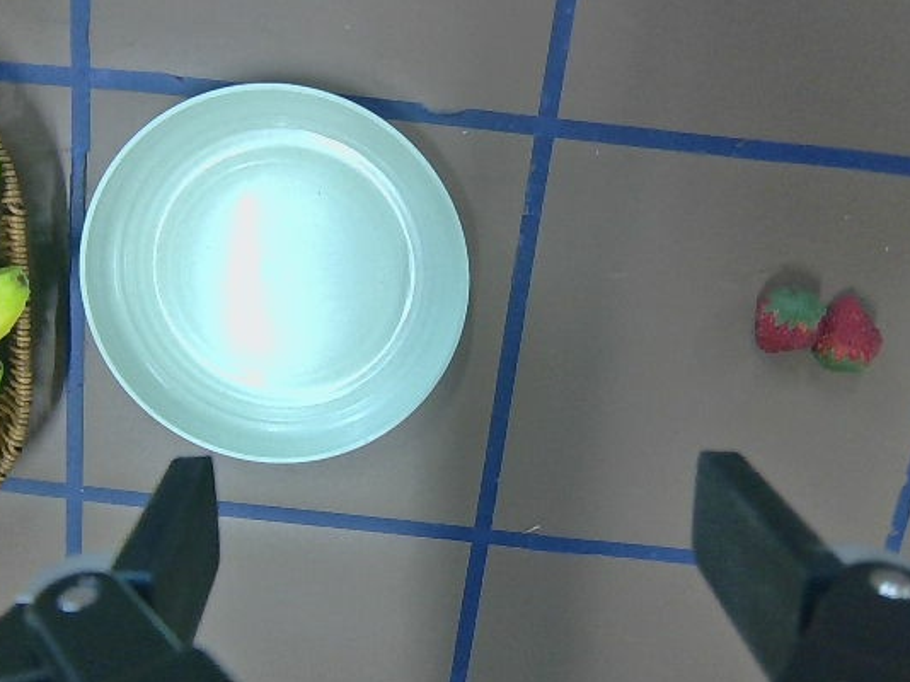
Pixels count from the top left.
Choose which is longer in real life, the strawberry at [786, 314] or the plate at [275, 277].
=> The plate
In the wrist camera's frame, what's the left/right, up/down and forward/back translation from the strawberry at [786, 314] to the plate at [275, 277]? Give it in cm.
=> 26.2 centimetres to the left, 1.9 centimetres up, 1.9 centimetres forward
